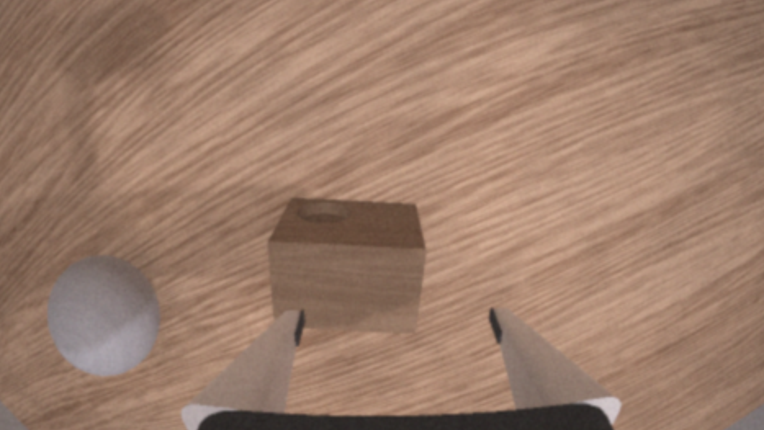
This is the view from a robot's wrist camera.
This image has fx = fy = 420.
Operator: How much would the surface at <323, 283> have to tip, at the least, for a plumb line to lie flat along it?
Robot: 90 deg
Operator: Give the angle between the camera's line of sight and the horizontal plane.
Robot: 67 deg
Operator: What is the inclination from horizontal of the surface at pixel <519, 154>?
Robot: 0 deg
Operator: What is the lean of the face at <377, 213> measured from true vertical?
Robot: 0 deg
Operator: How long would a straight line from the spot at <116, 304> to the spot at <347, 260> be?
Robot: 127 millimetres
